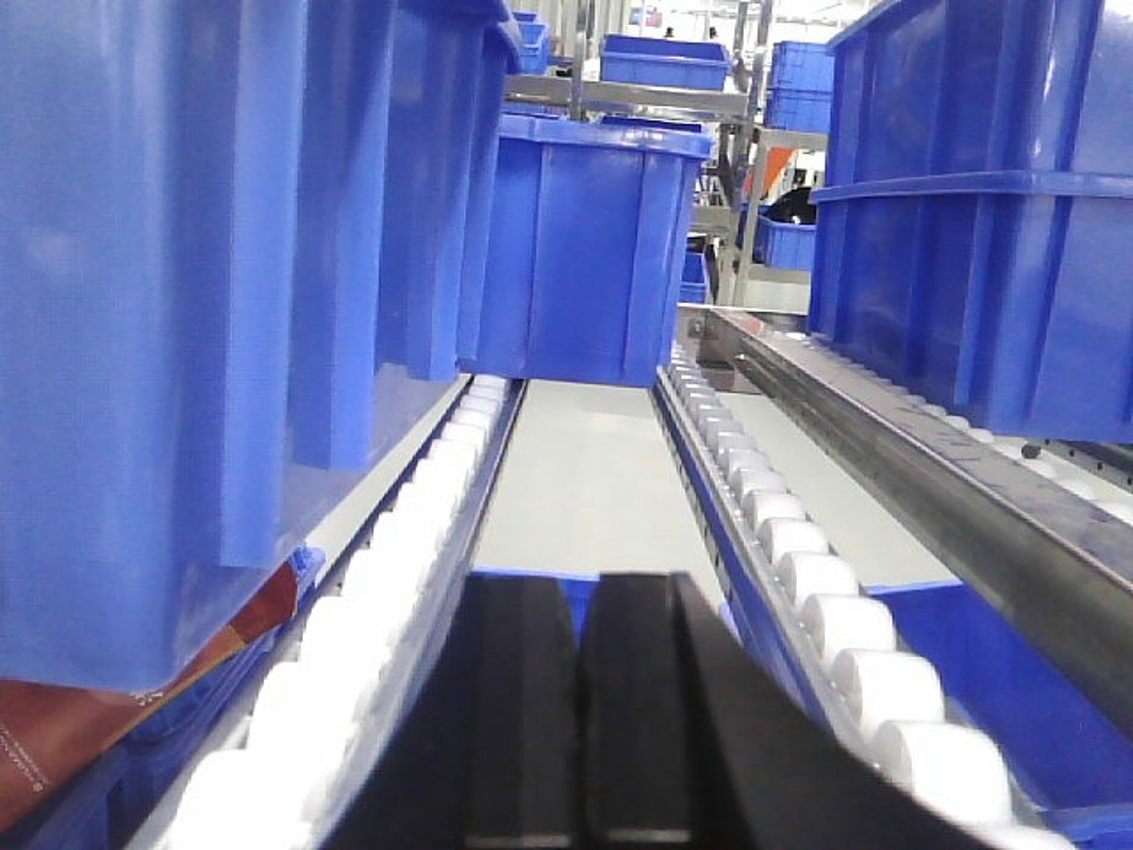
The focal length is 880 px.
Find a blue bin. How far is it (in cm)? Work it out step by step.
Position in the image: (592, 211)
Edges: (572, 379), (607, 127)
Size in the image = √((607 - 572)² + (379 - 127)²) = 254 px
Real size ≈ 18.2 cm
Distance = focal length · real size / size in the image = 880 · 18.2 / 254 = 63.1 cm
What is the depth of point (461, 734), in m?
0.08
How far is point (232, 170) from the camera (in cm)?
18.7
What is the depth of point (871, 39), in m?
0.82
